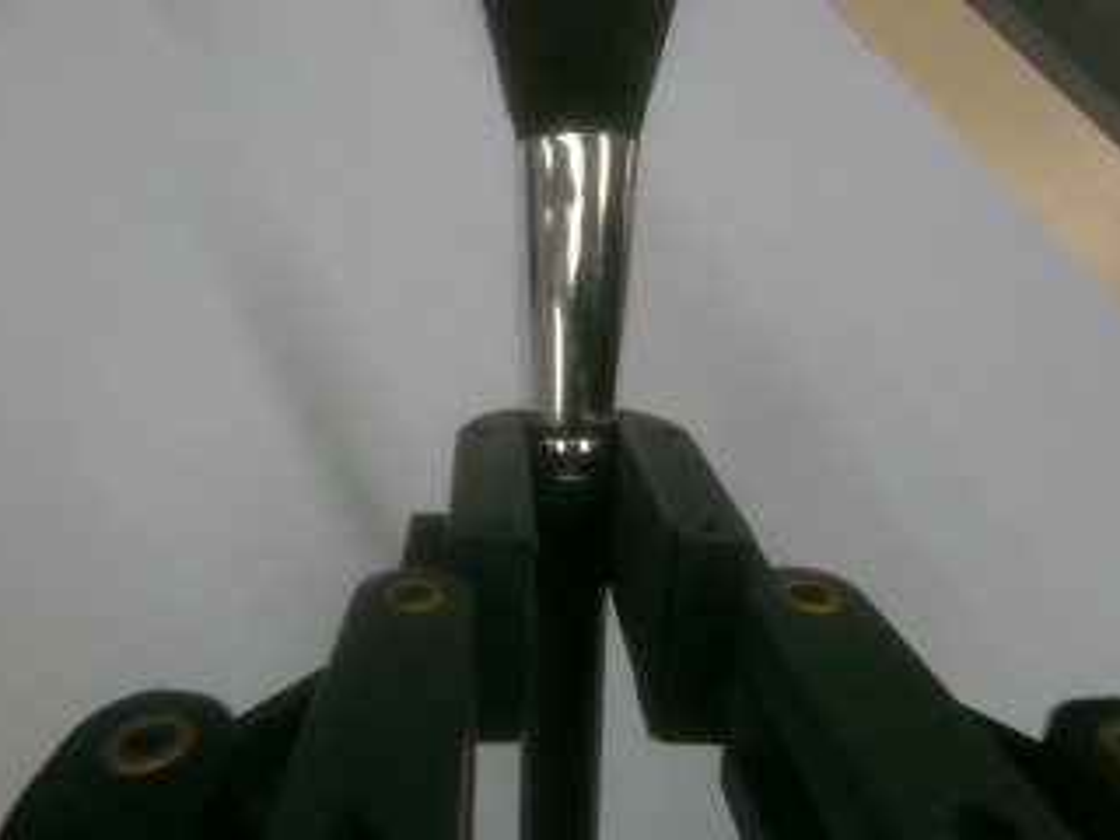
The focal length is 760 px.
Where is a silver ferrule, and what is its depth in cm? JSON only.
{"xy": [582, 166], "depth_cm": 7.8}
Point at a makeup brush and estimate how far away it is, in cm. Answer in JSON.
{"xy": [575, 47], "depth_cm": 7.6}
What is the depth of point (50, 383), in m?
0.18
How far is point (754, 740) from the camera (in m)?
0.07
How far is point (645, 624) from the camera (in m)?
0.07
